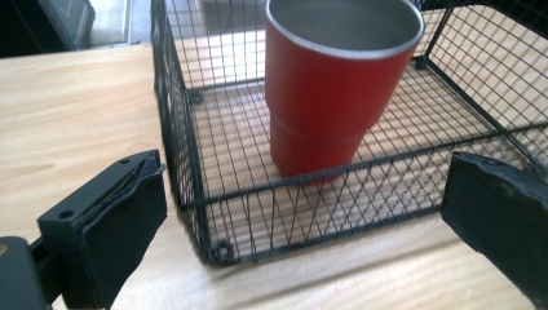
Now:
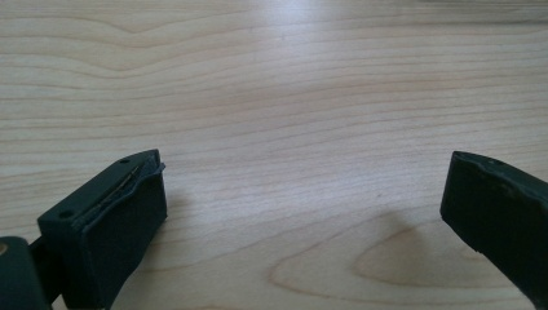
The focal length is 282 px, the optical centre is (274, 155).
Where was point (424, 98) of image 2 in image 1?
out of view
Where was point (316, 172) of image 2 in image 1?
out of view
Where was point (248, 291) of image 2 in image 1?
out of view
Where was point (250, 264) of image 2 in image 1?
out of view
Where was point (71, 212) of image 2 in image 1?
on the gripper
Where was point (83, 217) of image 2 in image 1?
on the gripper
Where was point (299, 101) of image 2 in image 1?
out of view
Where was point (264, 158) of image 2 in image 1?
out of view
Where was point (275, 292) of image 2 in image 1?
out of view
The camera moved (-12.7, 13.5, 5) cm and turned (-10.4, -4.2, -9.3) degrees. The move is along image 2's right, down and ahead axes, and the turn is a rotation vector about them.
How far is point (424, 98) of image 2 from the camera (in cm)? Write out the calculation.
Match in image 1: out of view, so can't triangulate
Depth ≈ 12.8 cm
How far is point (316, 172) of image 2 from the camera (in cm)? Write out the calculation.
Match in image 1: out of view, so can't triangulate
Depth ≈ 10.8 cm
